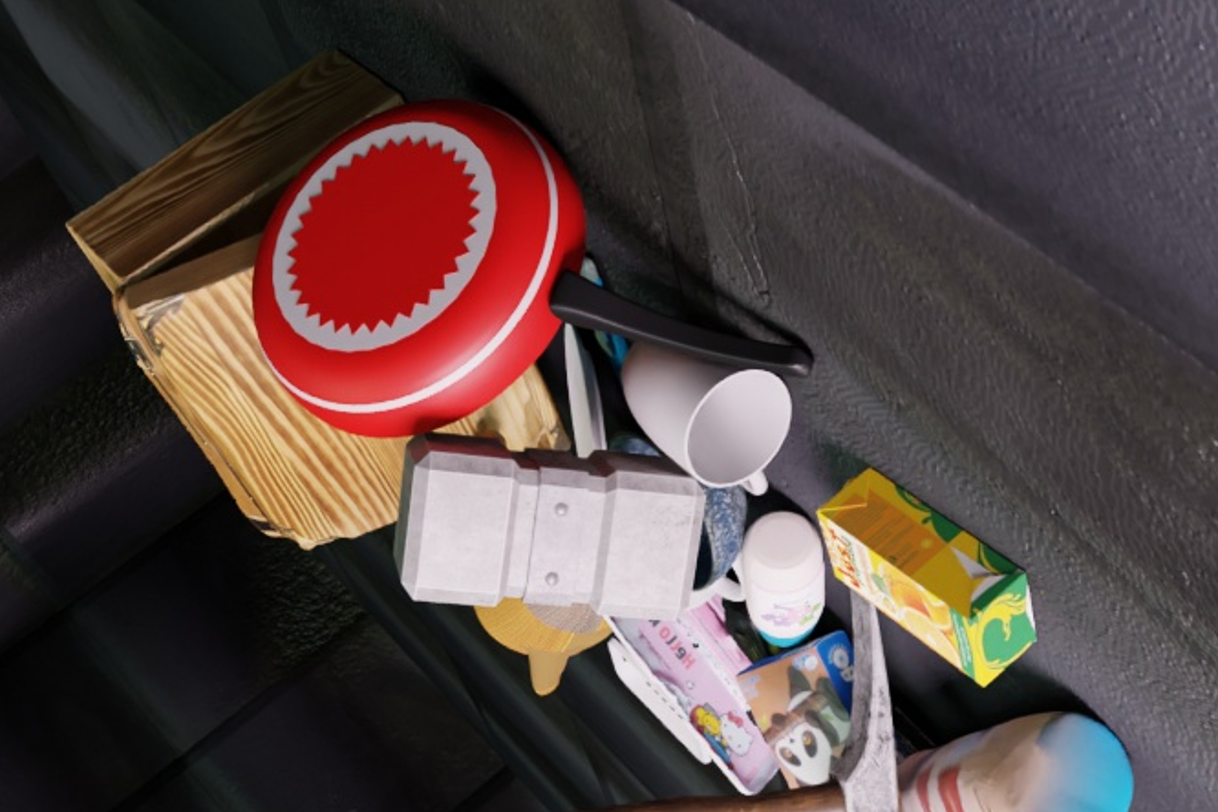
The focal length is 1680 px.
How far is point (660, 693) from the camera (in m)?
1.500
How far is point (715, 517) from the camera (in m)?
1.046
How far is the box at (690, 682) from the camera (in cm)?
129.3
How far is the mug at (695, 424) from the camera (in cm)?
96.4
